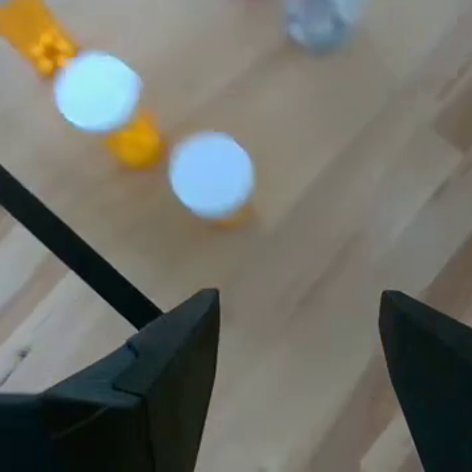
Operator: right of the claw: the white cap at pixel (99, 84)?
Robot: no
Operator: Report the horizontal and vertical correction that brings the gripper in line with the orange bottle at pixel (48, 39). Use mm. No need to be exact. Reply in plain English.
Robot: To face the orange bottle at pixel (48, 39) head-on, the hand should translate 106 mm to the left and 72 mm up.
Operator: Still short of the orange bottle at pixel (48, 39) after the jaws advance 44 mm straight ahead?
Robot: yes
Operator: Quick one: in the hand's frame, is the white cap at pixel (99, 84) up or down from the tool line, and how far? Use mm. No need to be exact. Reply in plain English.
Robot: In the end effector's frame, the vertical correction needed to align with the white cap at pixel (99, 84) is 54 mm up.
